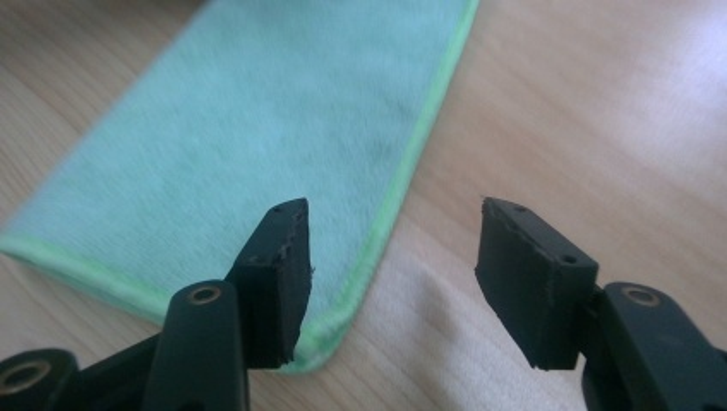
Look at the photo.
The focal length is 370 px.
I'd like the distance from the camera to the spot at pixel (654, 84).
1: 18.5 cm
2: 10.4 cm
1
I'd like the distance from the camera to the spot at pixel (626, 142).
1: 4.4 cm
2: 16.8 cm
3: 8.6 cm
2
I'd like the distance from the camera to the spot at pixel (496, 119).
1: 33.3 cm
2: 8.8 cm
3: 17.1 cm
3
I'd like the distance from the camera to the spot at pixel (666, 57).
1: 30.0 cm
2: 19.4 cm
2
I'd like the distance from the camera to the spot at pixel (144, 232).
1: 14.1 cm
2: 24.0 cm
1
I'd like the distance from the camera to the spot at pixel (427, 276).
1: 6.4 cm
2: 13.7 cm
2
